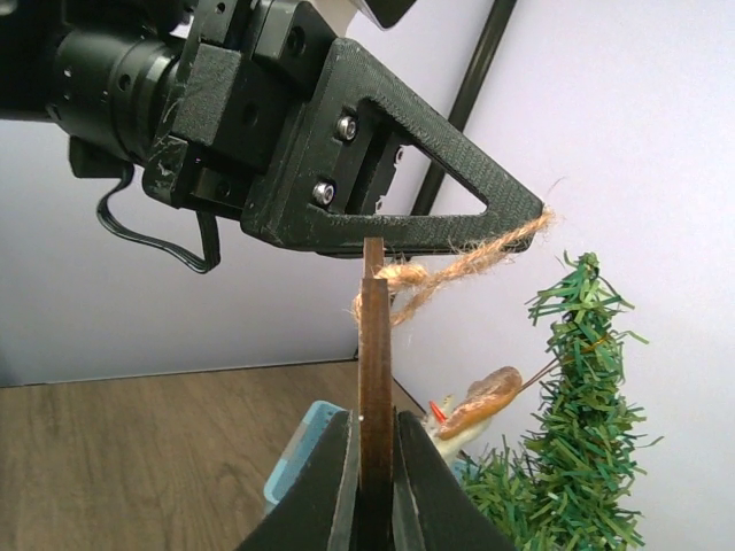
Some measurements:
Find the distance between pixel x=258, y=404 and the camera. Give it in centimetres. 76.2
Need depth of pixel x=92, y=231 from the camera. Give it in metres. 0.645
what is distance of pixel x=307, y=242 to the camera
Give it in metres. 0.141
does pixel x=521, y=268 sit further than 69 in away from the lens no
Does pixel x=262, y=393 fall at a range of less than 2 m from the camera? yes
